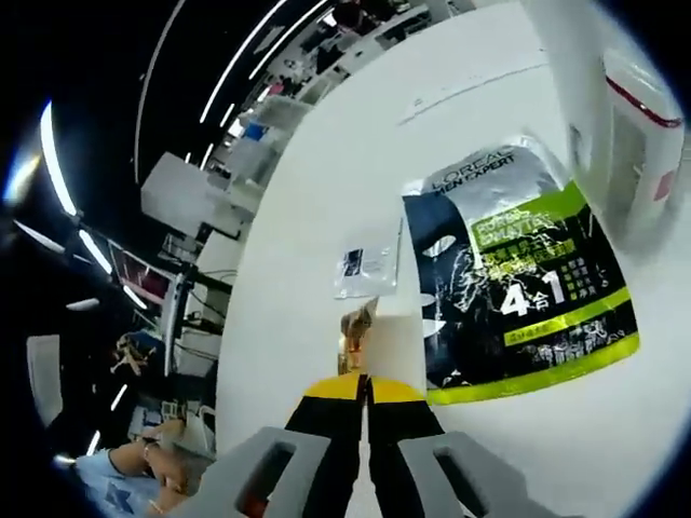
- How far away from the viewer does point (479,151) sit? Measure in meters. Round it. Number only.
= 0.14
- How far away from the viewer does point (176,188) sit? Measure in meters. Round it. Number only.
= 3.01
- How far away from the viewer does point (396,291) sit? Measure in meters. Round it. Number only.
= 0.16
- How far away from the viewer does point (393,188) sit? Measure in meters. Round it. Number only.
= 0.20
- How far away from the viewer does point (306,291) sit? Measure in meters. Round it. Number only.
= 0.24
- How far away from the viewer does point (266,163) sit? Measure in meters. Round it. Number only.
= 2.18
